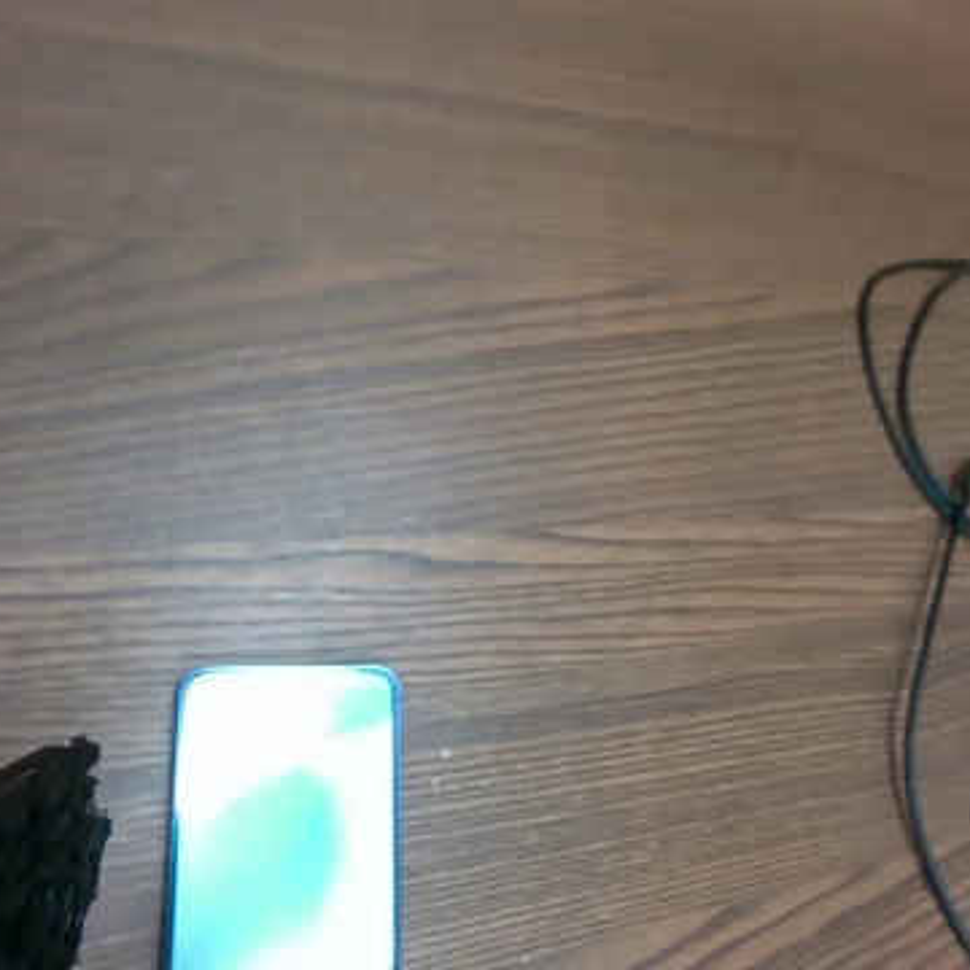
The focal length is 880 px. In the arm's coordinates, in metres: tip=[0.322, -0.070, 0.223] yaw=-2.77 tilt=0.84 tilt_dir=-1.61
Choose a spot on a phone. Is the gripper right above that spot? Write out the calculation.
Phone: pixel (286, 728)
Spot straight below the gripper: (236, 766)
Gap right in the image ≈ 0.015 m
Gap up in the image ≈ 0.013 m
Image right, in the arm's axes = (cos(yaw), sin(yaw)) = (cos(-2.77), sin(-2.77)) = (-0.932, -0.363)
Image up, in the arm's axes = (-sin(yaw), cos(yaw)) = (0.363, -0.932)
Move = gap right × image right + gap up × image up = 0.015 × (-0.932, -0.363) + 0.013 × (0.363, -0.932) = (-0.009, -0.018) m
Target = tip + move = (0.322, -0.070) + (-0.009, -0.018) = (0.313, -0.088) m
Length of the move = √((-0.009)² + (-0.018)²) = 0.02012 m
Lined up (within 0.02 m)? 0.02012 ≥ 0.02, so no
